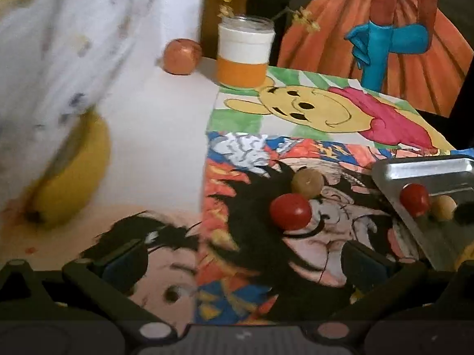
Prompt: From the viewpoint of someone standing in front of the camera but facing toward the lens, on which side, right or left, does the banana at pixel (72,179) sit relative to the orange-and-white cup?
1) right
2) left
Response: 1)

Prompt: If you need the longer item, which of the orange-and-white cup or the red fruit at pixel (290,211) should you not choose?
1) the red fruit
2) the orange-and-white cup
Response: 1)

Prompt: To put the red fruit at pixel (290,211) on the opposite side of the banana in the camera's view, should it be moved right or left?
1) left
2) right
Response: 1)

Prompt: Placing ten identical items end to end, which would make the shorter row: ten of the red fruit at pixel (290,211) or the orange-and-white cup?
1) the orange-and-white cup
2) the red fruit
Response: 2)

